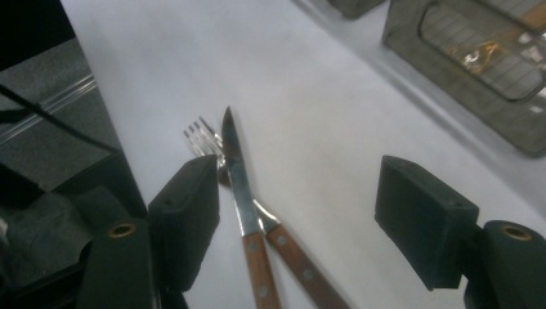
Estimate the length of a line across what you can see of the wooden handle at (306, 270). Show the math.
True size ≈ 1.3 cm
Endpoints: (297, 278), (313, 265)
Apparent size = √((313 − 297)² + (278 − 265)²) = 21 px
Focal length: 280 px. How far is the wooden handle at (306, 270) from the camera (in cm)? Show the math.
Depth = focal length × true size ÷ apparent size = 280 × 1.3 ÷ 21 = 17.3 cm
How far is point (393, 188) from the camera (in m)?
0.089
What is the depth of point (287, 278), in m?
0.183
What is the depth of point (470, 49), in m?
0.228
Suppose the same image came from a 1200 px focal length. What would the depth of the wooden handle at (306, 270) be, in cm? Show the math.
Depth = focal length × true size ÷ apparent size = 1200 × 1.3 ÷ 21 = 74.3 cm
